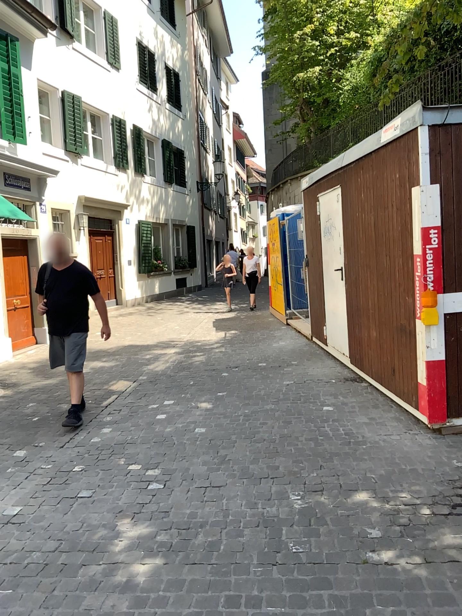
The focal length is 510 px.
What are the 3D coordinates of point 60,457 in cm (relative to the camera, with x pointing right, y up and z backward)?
(-136, -119, -405)

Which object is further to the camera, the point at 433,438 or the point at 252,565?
the point at 433,438

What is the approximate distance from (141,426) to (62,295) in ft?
4.72

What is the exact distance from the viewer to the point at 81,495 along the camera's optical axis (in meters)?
3.37

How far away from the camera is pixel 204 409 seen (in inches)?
197

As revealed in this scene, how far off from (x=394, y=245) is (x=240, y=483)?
2388mm

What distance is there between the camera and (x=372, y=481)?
10.7ft

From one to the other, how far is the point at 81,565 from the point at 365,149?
3.73 m

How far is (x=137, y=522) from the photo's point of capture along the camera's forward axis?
2982 mm

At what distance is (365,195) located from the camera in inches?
189

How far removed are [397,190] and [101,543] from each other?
3.40 m

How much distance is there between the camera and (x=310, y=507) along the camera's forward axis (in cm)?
299

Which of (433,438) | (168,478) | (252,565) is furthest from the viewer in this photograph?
(433,438)

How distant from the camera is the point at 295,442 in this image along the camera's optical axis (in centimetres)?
400

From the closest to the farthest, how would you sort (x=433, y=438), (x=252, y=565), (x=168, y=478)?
(x=252, y=565) < (x=168, y=478) < (x=433, y=438)

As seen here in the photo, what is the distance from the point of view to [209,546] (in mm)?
2693

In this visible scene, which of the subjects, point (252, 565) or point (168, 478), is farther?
point (168, 478)

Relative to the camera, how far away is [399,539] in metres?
2.62

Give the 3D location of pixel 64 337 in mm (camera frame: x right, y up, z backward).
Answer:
(-1611, -296, -4961)

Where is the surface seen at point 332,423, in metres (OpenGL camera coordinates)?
(0.85, -0.99, -4.35)

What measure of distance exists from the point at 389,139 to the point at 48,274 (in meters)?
3.26

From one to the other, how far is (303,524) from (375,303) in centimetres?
260
